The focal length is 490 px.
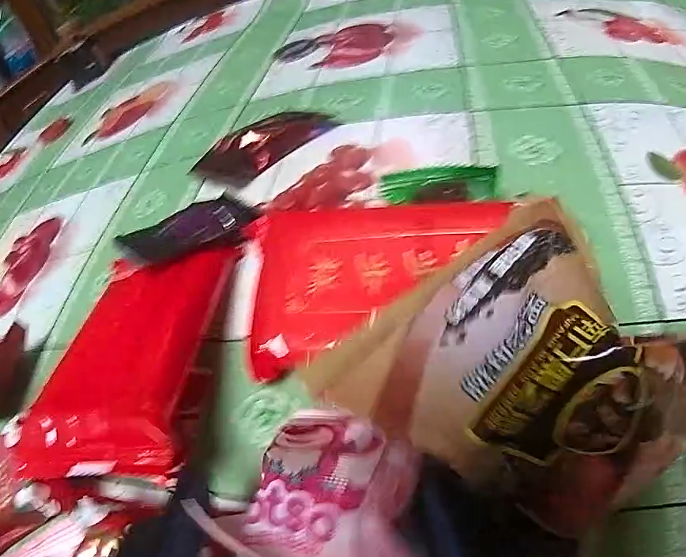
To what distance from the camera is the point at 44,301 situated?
23.5cm

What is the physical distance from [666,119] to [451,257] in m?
0.166

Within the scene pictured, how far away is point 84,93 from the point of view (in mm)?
515

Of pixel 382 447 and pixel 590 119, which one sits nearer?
pixel 382 447

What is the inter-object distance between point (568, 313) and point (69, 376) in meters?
0.149

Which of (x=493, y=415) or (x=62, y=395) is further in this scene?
(x=62, y=395)

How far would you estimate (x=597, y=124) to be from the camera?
206mm

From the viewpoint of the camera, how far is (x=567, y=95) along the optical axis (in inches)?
8.99

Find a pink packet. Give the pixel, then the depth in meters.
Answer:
[330, 504], 0.097 meters

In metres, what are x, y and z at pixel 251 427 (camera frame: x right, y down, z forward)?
(-0.029, 0.047, 0.148)

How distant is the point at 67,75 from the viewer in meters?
0.542

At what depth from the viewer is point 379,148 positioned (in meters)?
0.232

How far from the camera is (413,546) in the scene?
93 millimetres

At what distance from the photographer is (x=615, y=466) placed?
80mm

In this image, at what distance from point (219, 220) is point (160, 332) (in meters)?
0.063

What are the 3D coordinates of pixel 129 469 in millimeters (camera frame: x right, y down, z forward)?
(-58, 51, 116)

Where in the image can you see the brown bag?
(536, 362)

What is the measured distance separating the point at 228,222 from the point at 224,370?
0.065 metres

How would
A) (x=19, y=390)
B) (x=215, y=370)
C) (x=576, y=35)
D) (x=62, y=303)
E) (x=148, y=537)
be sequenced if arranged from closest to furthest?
(x=148, y=537)
(x=215, y=370)
(x=19, y=390)
(x=62, y=303)
(x=576, y=35)
